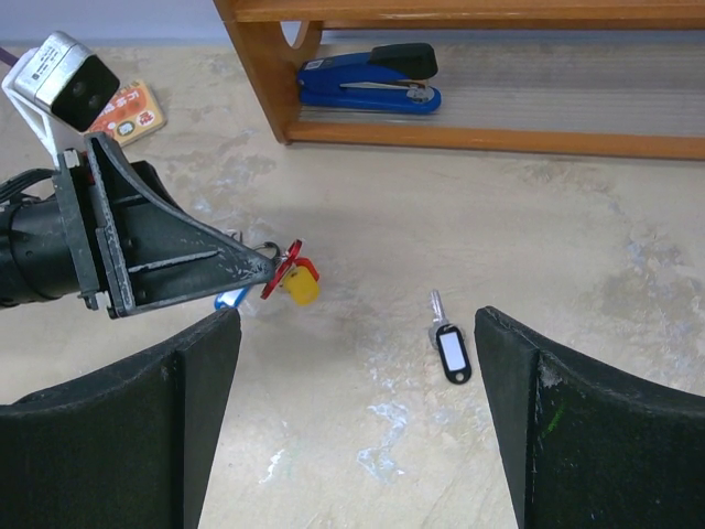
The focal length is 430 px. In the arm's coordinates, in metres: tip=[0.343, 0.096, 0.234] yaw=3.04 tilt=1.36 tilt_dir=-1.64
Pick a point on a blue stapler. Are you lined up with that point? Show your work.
Blue stapler: pixel (386, 77)
Going straight down, the gripper lands at: (400, 412)
Error right in the image ~ 0.004 m
Error up in the image ~ 0.312 m
Image right, in the arm's axes = (cos(yaw), sin(yaw)) = (cos(3.04), sin(3.04)) = (-0.995, 0.101)
Image up, in the arm's axes = (-sin(yaw), cos(yaw)) = (-0.101, -0.995)
Move = error right * image right + error up * image up = 0.004 * (-0.995, 0.101) + 0.312 * (-0.101, -0.995) = (-0.035, -0.310) m
Target = tip + move = (0.343, 0.096) + (-0.035, -0.310) = (0.308, -0.214) m
Distance to move = sqrt((-0.035)**2 + (-0.310)**2) = 0.312 m
Lined up (within 0.02 m)? 0.312 >= 0.02, so no
